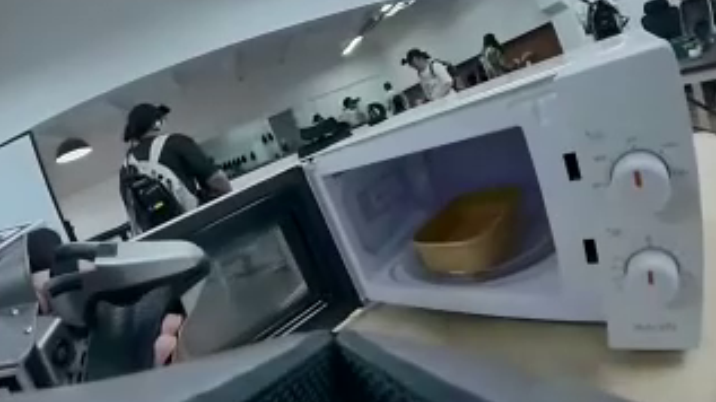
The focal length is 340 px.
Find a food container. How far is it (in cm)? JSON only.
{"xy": [455, 245], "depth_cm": 37.7}
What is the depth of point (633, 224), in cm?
19.1
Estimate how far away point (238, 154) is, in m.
4.16
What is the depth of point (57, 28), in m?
2.34
